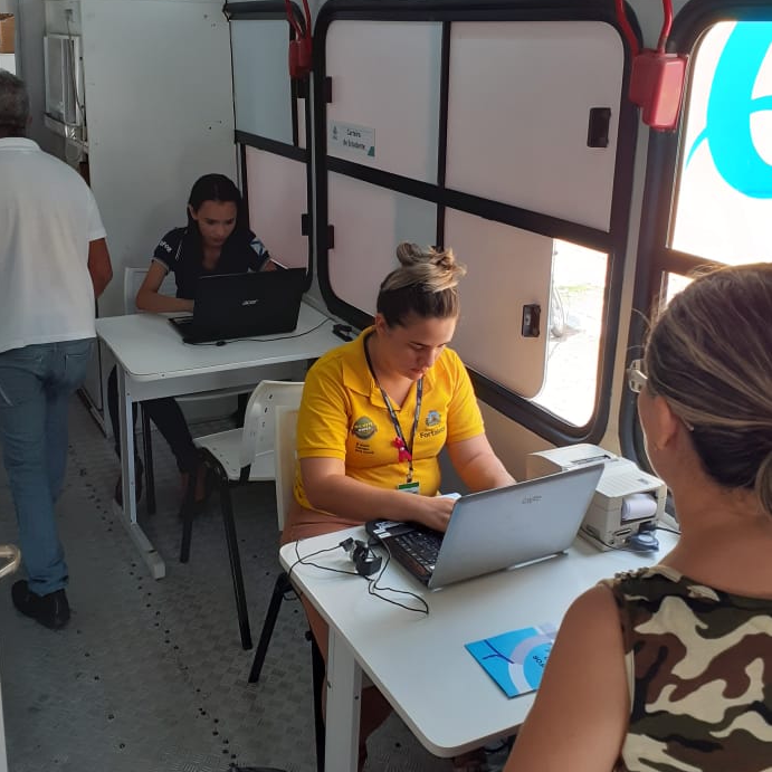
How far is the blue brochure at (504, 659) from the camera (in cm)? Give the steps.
Edges: (465, 646), (552, 646)
Actual span ≈ 17.9 cm
Span in pixels = 552 - 465 = 87 px
Focal length ≈ 910 px
Depth = focal length · actual span / span in pixels = 910 · 17.9 / 87 = 187.2 cm
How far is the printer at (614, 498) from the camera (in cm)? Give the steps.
Edges: (539, 451), (655, 528)
Actual span ≈ 35.4 cm
Span in pixels = √((655 - 539)² + (528 - 451)²) = 139 px
Depth = focal length · actual span / span in pixels = 910 · 35.4 / 139 = 231.8 cm
